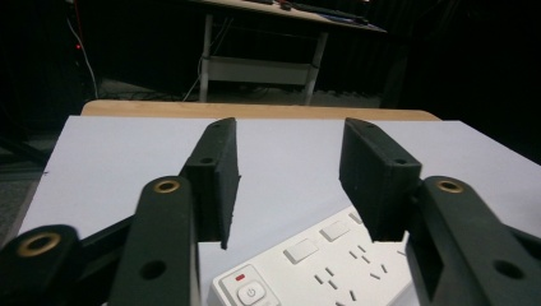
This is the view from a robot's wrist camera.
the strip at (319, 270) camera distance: 8.7in
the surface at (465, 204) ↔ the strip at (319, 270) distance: 6.9in
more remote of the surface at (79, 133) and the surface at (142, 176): The surface at (79, 133)
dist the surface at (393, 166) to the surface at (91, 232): 10.1in
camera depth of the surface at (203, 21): 73.1in
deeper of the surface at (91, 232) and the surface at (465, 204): The surface at (91, 232)
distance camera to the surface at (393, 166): 3.1in
